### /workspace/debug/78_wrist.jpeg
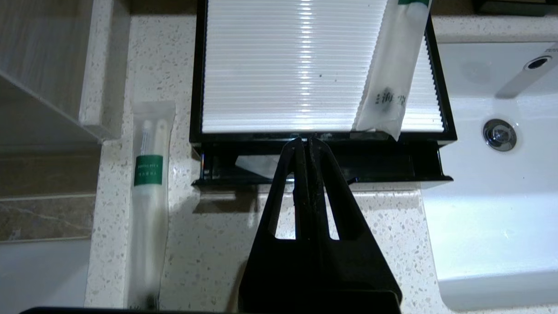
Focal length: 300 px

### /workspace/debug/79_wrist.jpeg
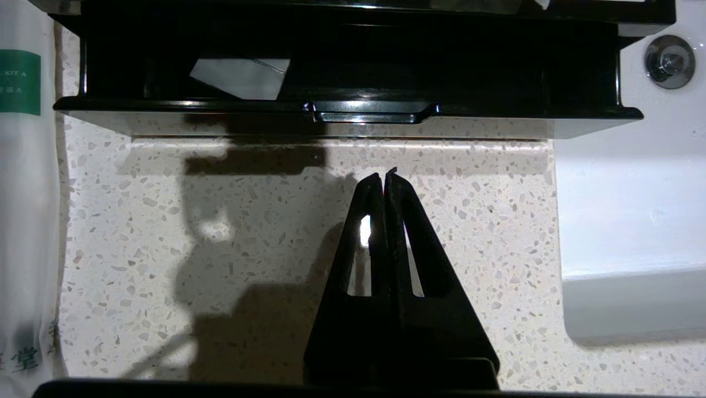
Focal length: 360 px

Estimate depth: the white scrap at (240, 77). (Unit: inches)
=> 6.4 inches
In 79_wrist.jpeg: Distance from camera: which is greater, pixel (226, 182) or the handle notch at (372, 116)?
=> pixel (226, 182)
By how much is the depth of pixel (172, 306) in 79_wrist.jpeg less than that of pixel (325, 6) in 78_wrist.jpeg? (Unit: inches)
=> 3.9 inches
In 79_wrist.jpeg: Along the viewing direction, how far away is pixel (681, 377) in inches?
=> 7.6 inches
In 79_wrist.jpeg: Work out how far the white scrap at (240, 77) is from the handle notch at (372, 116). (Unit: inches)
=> 2.7 inches
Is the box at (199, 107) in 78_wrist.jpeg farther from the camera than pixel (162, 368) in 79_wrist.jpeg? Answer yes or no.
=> yes
